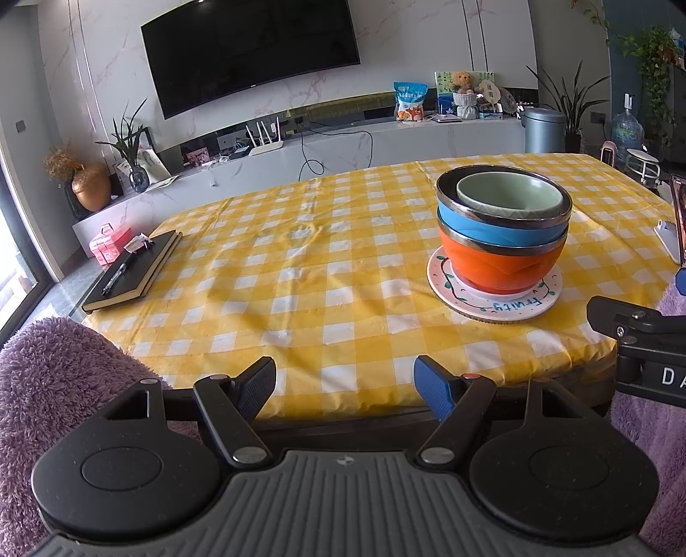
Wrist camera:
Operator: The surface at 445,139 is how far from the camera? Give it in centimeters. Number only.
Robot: 155.2
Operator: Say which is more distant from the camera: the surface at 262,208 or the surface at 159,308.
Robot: surface at 262,208
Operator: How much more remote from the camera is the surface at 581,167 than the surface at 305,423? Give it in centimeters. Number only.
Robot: 31.1
